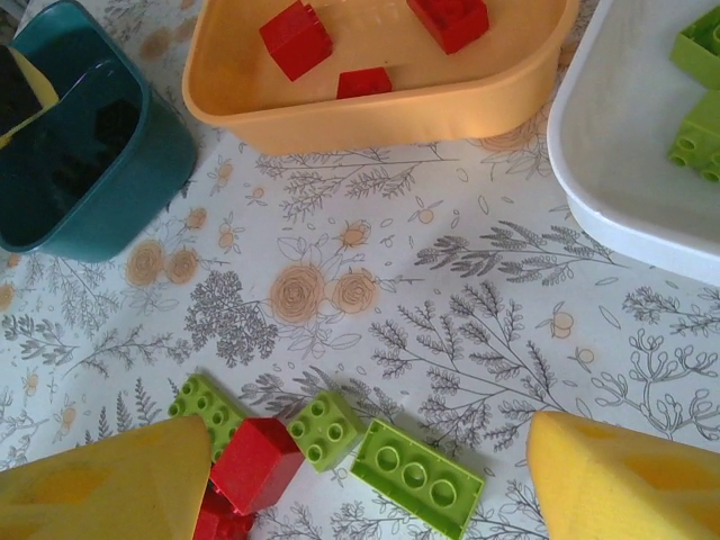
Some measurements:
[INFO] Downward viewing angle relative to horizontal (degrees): 62
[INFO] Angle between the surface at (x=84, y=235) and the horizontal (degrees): 79
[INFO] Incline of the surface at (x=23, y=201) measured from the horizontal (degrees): 84
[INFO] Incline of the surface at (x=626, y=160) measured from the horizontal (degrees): 1
